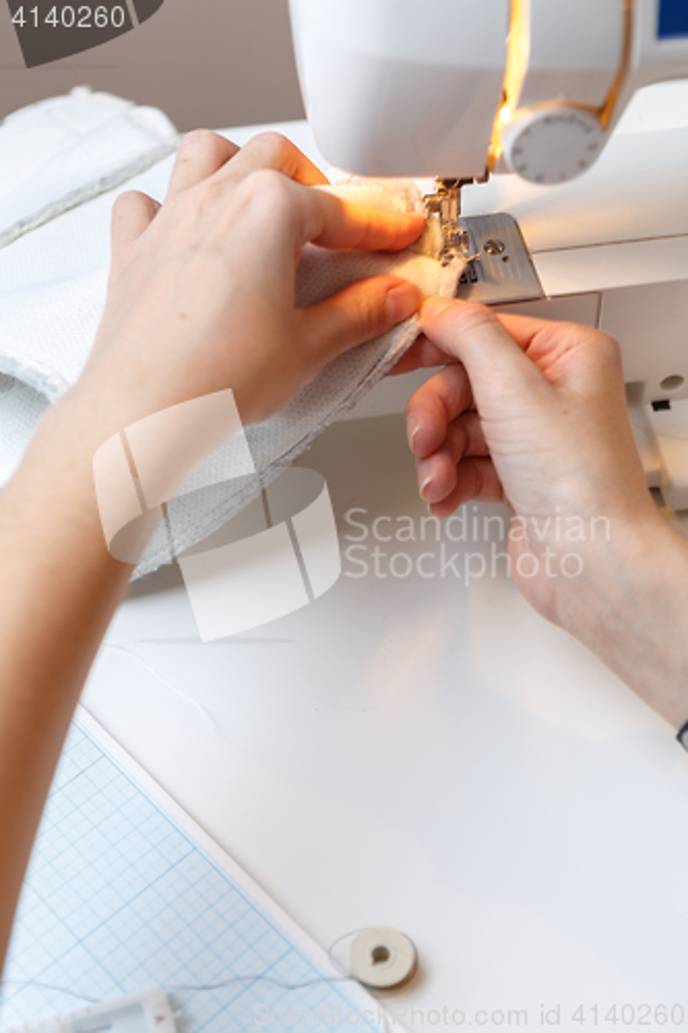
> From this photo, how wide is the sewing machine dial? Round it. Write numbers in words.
four centimetres
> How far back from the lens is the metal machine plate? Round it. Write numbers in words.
fifty-three centimetres
